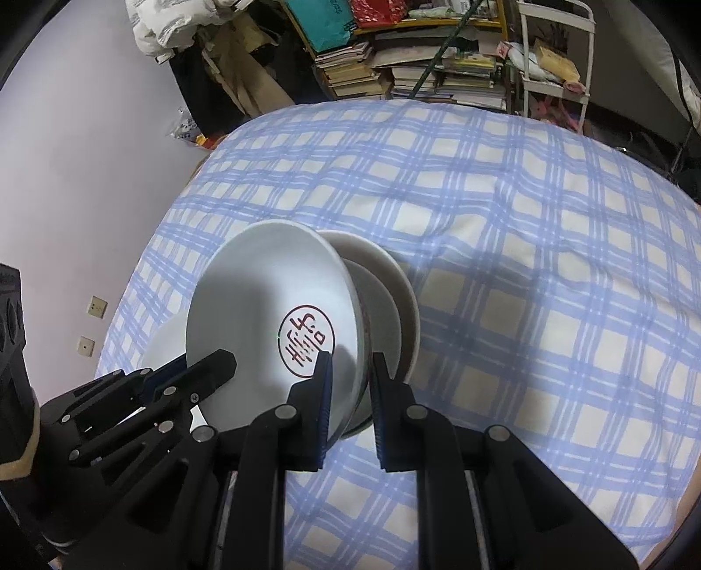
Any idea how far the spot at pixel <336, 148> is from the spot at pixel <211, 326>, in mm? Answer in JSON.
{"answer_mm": 258}
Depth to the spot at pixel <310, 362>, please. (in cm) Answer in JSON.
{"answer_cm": 14.7}
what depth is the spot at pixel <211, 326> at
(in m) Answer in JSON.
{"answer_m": 0.149}
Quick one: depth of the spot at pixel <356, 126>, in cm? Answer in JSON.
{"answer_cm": 30.7}
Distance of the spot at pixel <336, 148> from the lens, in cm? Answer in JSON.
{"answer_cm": 30.0}
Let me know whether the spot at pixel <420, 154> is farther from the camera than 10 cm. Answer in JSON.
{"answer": true}
